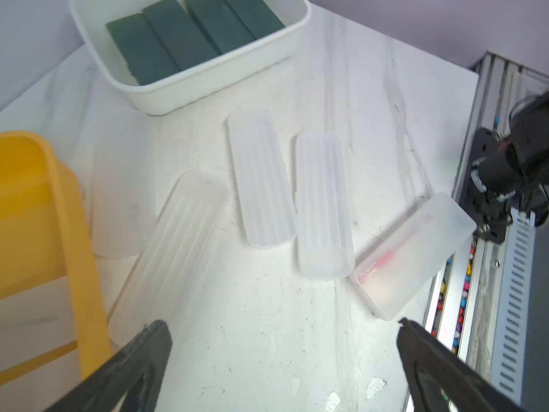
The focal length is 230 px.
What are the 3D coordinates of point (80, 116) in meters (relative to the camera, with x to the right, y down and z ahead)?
(-0.315, -0.136, 0.395)

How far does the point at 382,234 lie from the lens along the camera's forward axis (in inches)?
13.40

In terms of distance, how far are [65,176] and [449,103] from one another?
0.637 meters

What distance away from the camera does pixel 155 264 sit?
0.316 metres

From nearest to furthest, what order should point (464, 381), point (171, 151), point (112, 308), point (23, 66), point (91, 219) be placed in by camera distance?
point (464, 381), point (112, 308), point (91, 219), point (171, 151), point (23, 66)

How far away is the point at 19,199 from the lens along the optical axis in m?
0.338

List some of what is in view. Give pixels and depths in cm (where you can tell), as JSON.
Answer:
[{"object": "loose clear pencil cases", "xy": [322, 203]}, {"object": "table", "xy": [284, 314], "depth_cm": 30.0}]

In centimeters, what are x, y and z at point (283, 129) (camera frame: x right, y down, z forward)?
(1.7, -12.3, 39.7)

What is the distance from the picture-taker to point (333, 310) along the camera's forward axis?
304mm

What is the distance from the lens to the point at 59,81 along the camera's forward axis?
1.372 ft

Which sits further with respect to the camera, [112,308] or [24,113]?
[24,113]

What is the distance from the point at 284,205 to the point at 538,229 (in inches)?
15.91

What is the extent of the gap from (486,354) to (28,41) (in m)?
0.820

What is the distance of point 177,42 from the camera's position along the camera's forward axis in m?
0.415

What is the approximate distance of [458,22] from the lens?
46.4cm

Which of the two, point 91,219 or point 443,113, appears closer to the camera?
point 91,219

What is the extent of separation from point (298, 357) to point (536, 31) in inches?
27.69

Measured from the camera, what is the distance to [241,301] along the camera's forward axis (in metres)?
0.304
